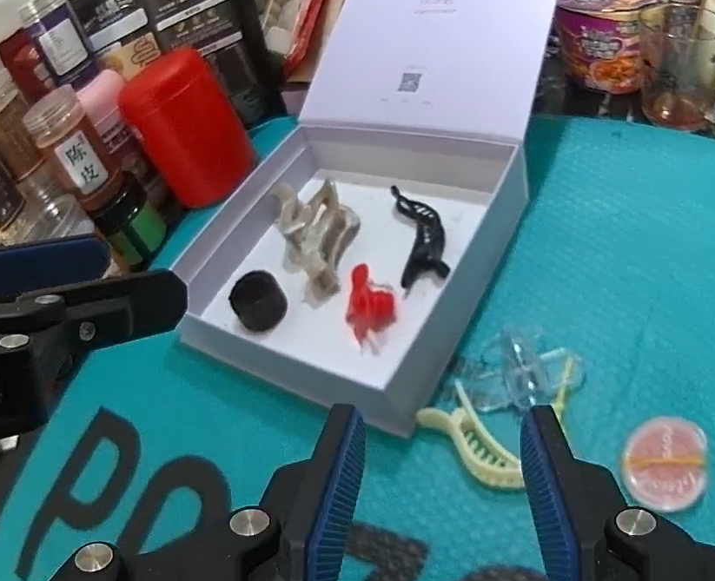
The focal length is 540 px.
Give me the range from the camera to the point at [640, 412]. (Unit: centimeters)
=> ~28.0cm
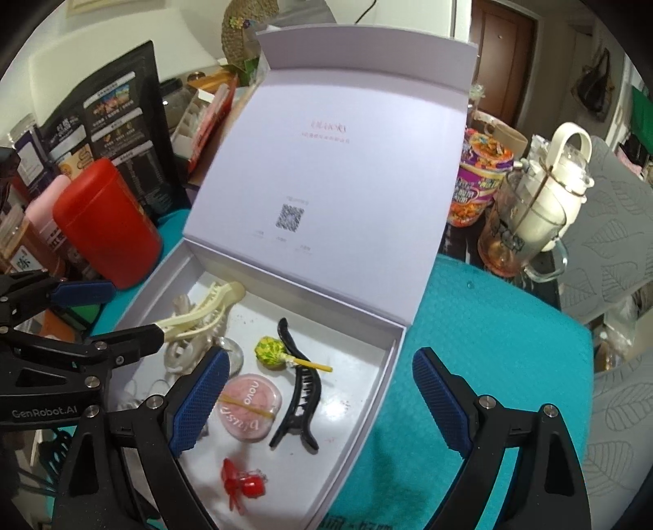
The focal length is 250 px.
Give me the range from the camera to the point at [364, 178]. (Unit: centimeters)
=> ~17.7cm
